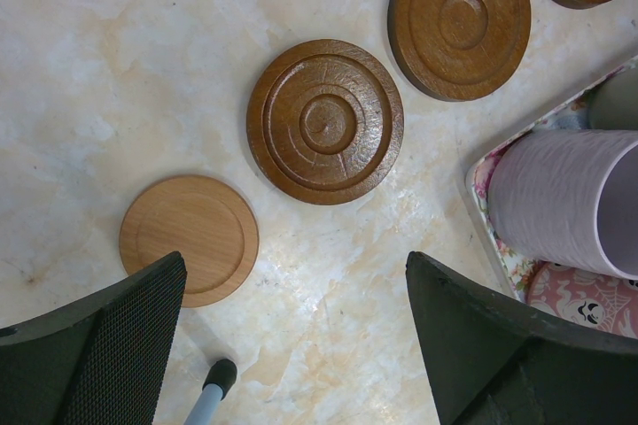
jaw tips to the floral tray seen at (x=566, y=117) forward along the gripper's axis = 18 centimeters
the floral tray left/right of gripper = right
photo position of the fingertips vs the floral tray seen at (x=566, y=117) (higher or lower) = lower
